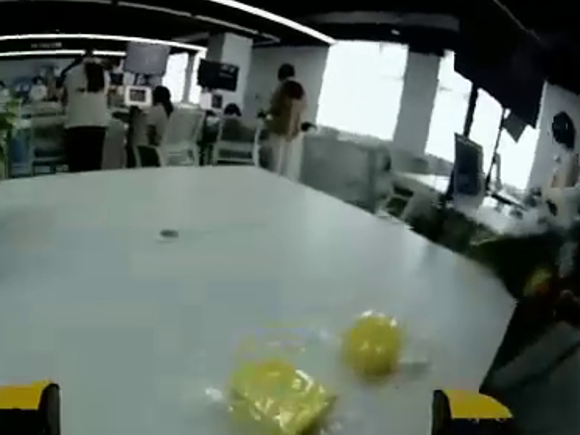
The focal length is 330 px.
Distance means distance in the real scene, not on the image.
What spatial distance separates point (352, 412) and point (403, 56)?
209.21 inches

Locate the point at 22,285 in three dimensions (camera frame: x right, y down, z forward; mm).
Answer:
(-369, 92, 340)

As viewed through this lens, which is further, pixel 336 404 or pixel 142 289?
pixel 142 289

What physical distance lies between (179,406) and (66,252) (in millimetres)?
345

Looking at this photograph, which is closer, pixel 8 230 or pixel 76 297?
pixel 76 297

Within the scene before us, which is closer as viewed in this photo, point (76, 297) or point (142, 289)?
point (76, 297)

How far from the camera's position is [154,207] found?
2.268ft

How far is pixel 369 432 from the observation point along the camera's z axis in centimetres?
27.0

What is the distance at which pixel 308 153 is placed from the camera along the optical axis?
5.465 ft

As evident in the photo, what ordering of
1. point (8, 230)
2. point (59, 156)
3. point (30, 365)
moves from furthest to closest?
point (59, 156) → point (8, 230) → point (30, 365)

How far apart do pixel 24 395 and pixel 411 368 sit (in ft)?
1.344

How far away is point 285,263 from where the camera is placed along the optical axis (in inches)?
22.55

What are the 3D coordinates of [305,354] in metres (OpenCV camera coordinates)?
(0.021, 0.162, 0.367)

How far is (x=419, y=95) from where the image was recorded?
4474 mm

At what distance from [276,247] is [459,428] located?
21.91 inches

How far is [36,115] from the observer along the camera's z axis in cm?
228.3

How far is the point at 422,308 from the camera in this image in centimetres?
51.3

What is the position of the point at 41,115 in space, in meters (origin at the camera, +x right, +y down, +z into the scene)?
(-2.251, -0.992, 2.297)

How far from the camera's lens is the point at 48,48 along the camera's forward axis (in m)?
4.212

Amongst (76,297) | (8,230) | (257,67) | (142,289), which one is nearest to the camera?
(76,297)

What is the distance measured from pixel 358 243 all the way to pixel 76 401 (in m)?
0.620

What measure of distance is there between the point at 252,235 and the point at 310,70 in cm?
558.2

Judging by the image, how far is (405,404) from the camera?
1.019 feet
